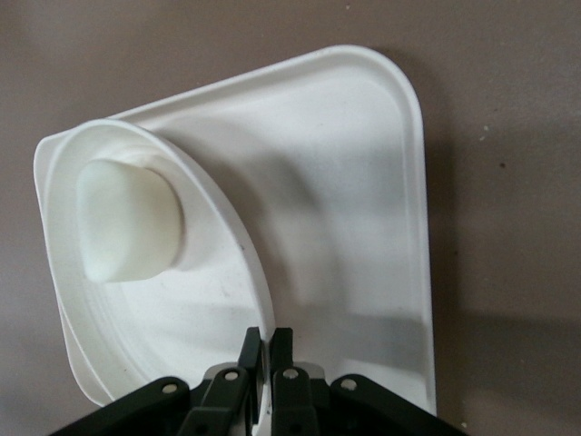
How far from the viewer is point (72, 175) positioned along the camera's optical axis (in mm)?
199

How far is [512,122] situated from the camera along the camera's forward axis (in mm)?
119

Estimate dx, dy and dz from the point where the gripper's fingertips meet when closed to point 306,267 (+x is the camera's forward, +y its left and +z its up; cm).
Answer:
(0.7, -1.7, 3.6)

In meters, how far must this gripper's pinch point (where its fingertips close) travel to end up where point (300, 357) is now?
0.027

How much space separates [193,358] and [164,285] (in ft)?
0.155

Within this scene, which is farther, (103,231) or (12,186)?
(12,186)

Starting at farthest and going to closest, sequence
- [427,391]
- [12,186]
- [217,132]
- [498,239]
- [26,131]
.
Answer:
[12,186]
[26,131]
[217,132]
[427,391]
[498,239]

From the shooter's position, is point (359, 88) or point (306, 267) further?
point (306, 267)

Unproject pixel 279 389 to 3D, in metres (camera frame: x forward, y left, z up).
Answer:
(0.109, 0.004, -0.053)

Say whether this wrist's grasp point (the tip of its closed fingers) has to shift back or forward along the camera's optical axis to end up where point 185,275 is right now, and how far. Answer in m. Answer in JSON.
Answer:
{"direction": "forward", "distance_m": 0.021}

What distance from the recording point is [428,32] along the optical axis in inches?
5.03

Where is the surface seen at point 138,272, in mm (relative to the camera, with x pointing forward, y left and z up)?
(167, 74, -25)

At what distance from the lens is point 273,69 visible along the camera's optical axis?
15.5 centimetres

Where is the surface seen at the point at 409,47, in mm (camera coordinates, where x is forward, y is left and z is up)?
(132, -44, 65)

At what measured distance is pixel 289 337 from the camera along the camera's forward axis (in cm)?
14.7

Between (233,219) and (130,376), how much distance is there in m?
0.144

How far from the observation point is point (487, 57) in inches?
4.71

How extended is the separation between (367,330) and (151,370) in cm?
14.5

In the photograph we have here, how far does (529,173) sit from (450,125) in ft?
0.102

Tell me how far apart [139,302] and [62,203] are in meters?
0.076

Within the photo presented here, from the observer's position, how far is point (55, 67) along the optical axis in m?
0.268

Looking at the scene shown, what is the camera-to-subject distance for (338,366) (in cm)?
17.0

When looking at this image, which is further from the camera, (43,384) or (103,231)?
(43,384)

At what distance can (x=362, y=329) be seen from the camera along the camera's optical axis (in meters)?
0.160

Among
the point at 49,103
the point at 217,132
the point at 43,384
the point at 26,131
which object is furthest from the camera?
the point at 43,384

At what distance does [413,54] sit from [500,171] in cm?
5.4

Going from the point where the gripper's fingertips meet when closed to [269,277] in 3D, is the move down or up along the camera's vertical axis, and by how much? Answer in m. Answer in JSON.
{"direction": "up", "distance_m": 0.029}
